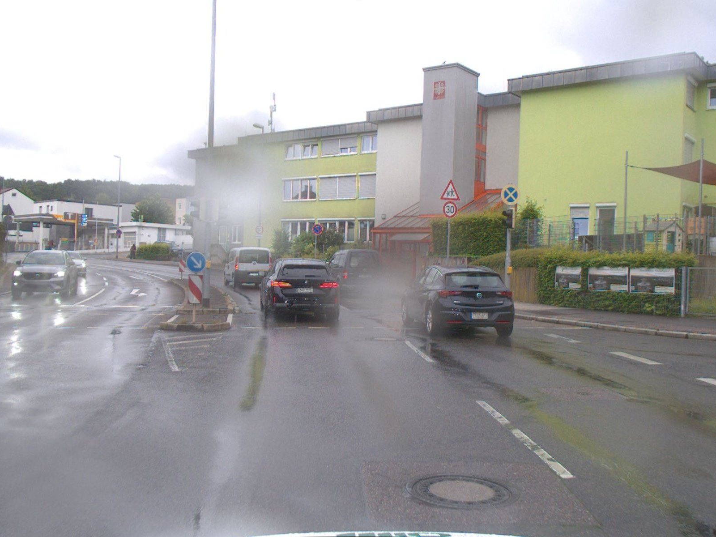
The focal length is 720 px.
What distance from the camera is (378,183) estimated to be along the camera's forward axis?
164 ft

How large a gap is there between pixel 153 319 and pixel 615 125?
2833cm

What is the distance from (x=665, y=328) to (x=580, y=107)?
81.0 ft

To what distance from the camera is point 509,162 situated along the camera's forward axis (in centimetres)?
4397

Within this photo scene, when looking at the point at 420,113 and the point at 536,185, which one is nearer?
the point at 536,185

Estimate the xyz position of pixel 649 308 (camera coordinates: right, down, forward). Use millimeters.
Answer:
(8283, 1075, 20594)

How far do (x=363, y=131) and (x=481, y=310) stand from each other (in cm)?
4145

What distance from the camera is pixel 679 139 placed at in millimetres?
35485

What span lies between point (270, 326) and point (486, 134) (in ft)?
103

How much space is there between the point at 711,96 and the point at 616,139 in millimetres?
5413

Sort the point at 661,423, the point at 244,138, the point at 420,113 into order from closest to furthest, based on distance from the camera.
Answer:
1. the point at 661,423
2. the point at 420,113
3. the point at 244,138

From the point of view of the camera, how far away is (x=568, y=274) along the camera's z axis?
23161 mm

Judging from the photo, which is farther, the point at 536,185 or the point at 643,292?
the point at 536,185

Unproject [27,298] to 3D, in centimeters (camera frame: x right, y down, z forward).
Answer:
(-1137, 97, 2486)

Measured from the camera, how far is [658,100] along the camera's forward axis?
36.1 metres

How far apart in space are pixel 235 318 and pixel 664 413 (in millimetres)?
11915

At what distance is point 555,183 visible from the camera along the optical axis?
39.3m

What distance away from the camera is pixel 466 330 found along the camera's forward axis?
46.9 feet

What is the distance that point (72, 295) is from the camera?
26612mm

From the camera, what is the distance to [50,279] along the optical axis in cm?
2565

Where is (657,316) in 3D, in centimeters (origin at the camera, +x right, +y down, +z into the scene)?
(793, 120, 1917)

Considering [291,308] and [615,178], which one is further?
[615,178]

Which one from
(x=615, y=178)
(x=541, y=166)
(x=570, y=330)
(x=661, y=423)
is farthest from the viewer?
(x=541, y=166)
